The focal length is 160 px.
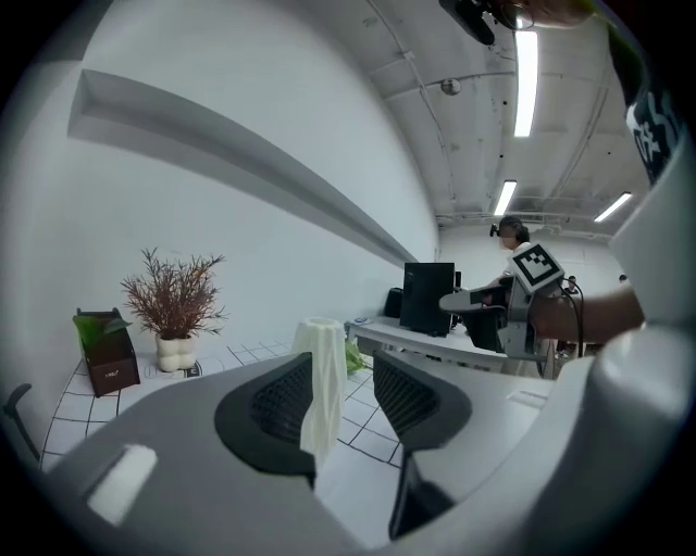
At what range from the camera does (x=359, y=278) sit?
125.5 cm

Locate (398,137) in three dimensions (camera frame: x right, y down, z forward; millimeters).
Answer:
(614, -1627, 1528)

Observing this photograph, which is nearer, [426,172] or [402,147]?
[402,147]

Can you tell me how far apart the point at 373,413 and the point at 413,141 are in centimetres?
284.9

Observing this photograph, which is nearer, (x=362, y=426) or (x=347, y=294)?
(x=362, y=426)

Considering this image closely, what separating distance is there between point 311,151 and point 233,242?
1.644 ft

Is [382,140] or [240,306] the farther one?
[382,140]

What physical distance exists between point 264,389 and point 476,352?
0.983 metres

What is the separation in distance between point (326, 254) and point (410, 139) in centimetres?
224.6

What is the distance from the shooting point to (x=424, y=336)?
959 millimetres

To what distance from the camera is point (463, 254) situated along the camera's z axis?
3807 mm

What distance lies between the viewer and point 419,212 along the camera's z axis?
2.185 meters

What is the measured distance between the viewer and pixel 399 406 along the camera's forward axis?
0.081 metres

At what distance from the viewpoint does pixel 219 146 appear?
0.418 m

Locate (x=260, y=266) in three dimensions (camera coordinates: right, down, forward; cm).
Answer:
(-35.3, -4.0, 63.4)

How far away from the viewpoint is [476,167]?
213.4 centimetres

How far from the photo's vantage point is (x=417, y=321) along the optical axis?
104.6 centimetres
